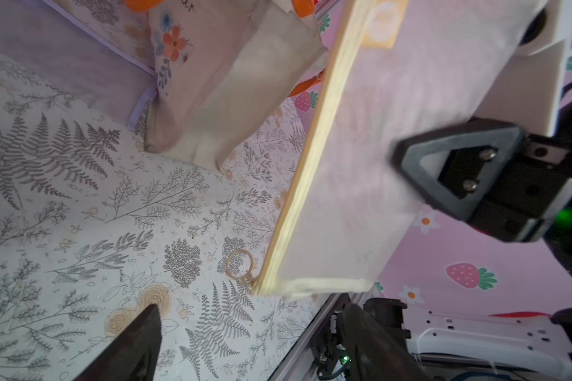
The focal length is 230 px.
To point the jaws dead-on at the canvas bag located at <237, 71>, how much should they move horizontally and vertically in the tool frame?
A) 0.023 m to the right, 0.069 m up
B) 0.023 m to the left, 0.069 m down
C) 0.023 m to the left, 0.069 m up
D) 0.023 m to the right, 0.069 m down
C
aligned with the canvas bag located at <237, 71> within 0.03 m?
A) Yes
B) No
B
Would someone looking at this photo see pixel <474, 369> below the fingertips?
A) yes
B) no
A
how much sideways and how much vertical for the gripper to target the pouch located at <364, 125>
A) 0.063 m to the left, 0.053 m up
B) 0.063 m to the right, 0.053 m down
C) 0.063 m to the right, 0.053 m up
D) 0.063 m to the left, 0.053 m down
C
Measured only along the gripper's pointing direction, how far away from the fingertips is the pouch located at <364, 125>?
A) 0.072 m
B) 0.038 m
A
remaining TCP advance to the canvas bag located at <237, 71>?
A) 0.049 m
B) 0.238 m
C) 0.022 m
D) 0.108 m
B
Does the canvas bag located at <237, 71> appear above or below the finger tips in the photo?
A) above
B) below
A
